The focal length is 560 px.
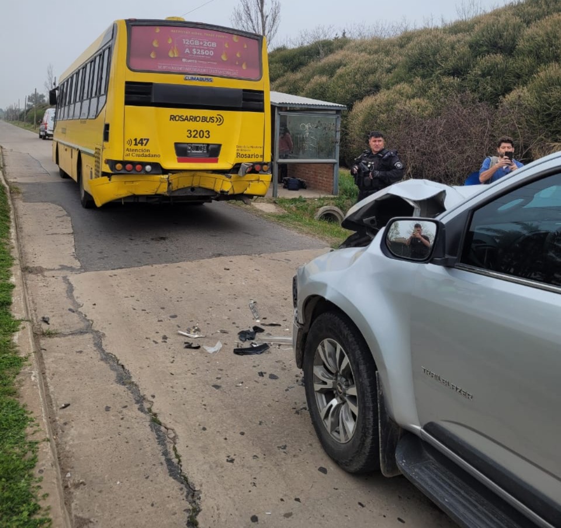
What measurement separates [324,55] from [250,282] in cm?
3101

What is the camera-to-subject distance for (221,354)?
4703 millimetres

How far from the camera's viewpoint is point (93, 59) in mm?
10258

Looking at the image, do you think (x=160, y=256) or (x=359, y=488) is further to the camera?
(x=160, y=256)

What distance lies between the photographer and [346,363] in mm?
2949

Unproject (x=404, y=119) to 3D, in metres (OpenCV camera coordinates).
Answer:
(3.58, -4.18, 16.03)

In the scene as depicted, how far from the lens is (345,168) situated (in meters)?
21.0

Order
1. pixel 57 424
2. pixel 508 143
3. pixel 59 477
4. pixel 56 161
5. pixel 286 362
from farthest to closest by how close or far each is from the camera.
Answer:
pixel 56 161
pixel 508 143
pixel 286 362
pixel 57 424
pixel 59 477

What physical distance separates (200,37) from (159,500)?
751cm

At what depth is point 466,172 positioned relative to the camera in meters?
13.1

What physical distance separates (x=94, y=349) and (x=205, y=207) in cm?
775

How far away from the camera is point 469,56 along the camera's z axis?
21.3m

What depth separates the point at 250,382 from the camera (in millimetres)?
4203

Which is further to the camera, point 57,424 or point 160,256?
point 160,256

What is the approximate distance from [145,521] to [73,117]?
37.3 feet

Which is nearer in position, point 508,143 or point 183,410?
point 183,410

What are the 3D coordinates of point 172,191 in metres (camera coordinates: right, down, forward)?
(-1.70, -1.14, 8.71)

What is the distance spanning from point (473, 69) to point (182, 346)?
19.2 m

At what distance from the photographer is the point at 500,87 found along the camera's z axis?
18656 millimetres

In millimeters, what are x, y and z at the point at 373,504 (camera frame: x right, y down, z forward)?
(477, 1239, 2861)

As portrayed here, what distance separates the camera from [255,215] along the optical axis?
1145 centimetres

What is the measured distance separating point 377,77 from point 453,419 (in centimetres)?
2440

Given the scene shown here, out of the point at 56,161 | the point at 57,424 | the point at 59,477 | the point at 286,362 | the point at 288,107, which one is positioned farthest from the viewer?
the point at 56,161
